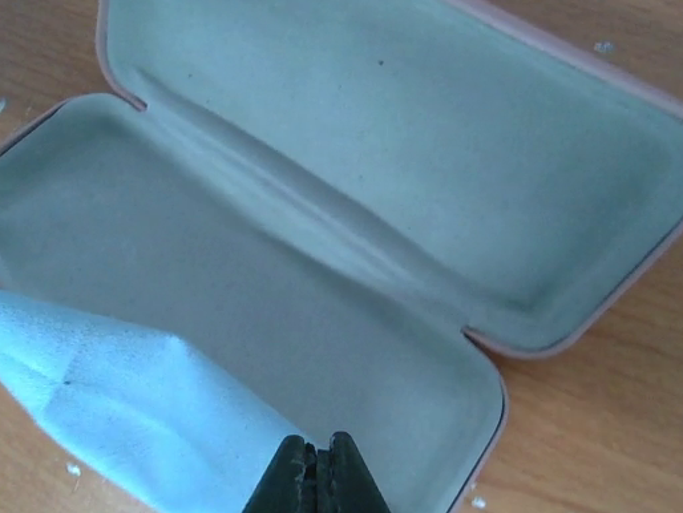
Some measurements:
The point at (33, 327) lies at roughly 10.3 centimetres from the camera.
Measured from the camera, the point at (344, 350) is 14.7 centimetres away.
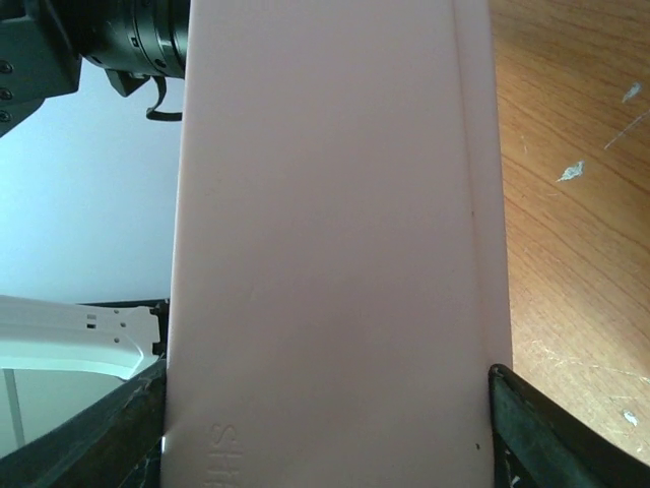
The point at (596, 288) lies at roughly 17.6 centimetres from the camera.
Measured from the camera, the point at (544, 386) is 19.6 centimetres away.
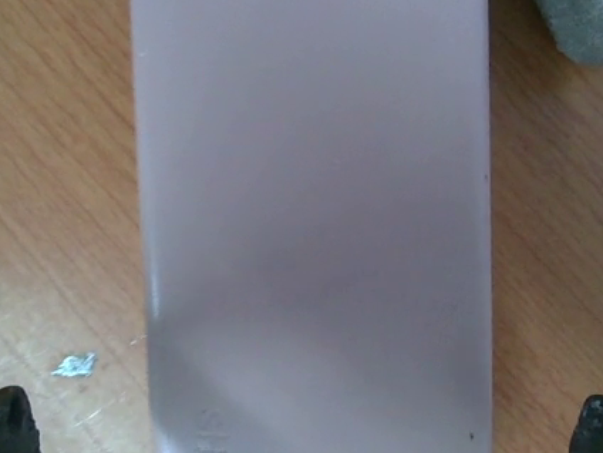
The point at (202, 180) lies at roughly 9.7 centimetres from the camera.
Measured from the camera, the point at (255, 351) is 9.8 centimetres away.
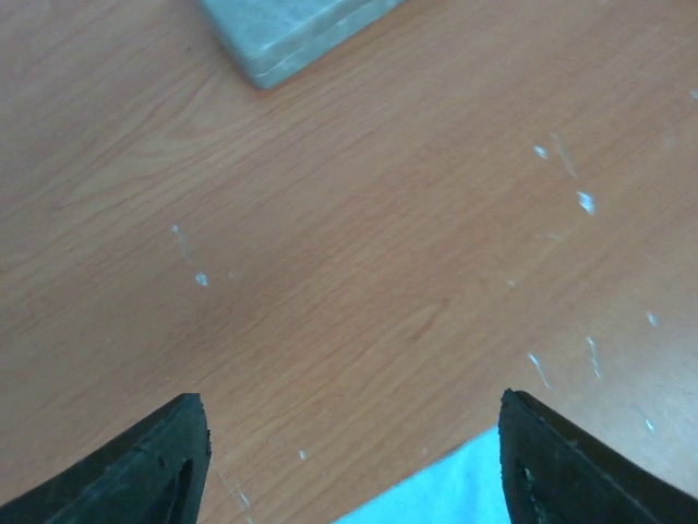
The point at (605, 332) lies at roughly 22.3 centimetres from the camera.
Measured from the camera, the point at (382, 408) is 21.9 centimetres away.
